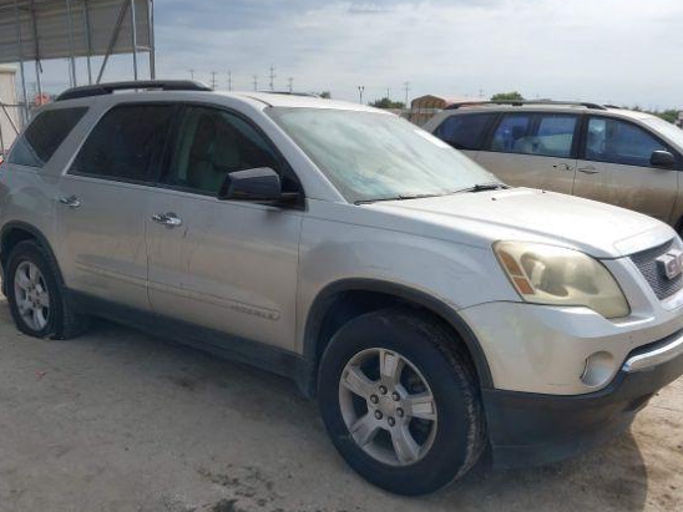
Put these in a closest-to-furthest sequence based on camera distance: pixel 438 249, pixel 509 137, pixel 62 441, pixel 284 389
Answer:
pixel 438 249, pixel 62 441, pixel 284 389, pixel 509 137

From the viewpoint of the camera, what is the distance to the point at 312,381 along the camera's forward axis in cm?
338

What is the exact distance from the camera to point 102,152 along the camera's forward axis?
4475 mm

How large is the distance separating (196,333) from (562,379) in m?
2.12

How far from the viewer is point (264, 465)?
3.28m

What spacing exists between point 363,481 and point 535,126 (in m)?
6.25

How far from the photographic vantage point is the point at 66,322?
4.87 m

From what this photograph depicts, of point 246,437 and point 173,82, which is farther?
point 173,82

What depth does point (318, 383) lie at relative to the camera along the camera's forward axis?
3.24m

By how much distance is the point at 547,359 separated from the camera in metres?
2.58

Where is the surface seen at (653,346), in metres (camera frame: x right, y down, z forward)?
(1.30, 0.38, 2.78)

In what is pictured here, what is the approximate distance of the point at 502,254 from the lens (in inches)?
106

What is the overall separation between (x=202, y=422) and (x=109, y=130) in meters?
2.07

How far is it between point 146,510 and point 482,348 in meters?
1.59

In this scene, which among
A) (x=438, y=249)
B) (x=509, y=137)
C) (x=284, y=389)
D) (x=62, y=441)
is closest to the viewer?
(x=438, y=249)

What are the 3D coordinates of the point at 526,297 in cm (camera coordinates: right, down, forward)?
(72, 16, 262)

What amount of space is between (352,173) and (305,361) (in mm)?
978

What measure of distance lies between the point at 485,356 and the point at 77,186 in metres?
3.06

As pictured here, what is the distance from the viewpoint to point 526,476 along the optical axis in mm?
3212

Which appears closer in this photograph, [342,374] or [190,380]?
[342,374]

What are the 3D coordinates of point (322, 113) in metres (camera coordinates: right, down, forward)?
(-0.11, -0.83, 3.93)

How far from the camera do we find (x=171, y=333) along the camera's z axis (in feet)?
13.3
